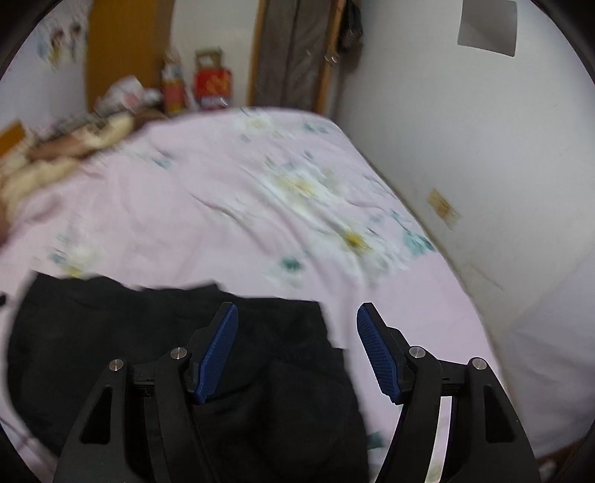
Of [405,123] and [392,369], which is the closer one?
[392,369]

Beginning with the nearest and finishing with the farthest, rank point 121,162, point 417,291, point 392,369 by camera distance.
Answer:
point 392,369
point 417,291
point 121,162

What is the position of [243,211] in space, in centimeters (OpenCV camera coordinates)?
(-10.3, -7.6, 43.7)

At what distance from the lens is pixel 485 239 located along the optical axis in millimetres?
762

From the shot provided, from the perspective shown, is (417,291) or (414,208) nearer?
(417,291)

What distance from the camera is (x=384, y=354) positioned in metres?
0.08

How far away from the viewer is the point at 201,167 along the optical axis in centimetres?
54.8

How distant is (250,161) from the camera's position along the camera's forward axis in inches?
22.75

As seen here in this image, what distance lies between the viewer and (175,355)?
68mm

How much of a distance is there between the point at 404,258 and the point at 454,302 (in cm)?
11.7

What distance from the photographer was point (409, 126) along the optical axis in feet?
3.84

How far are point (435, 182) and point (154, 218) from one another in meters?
1.28

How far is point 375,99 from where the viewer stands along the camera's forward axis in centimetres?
147.3

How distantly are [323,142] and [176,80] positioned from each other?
7.056 ft

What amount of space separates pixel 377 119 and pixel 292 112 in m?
0.93

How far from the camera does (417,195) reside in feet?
3.98

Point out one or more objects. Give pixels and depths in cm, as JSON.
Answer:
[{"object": "white wall", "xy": [465, 149], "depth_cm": 80.2}]

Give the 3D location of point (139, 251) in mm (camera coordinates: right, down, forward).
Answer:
(-294, 3, 357)
